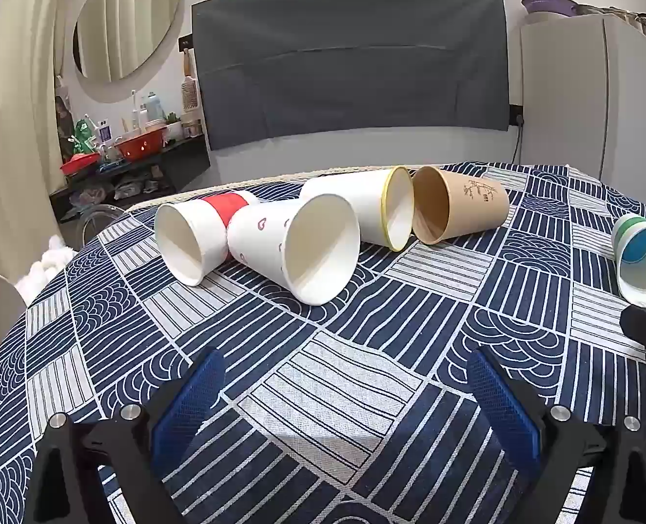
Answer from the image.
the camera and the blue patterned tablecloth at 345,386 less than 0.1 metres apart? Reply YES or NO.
NO
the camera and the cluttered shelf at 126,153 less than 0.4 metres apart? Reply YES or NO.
NO
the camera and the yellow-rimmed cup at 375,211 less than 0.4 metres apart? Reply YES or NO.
YES
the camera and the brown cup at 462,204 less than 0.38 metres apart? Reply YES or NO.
YES
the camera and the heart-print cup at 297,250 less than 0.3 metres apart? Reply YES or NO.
YES
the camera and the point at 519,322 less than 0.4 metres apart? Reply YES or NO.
YES
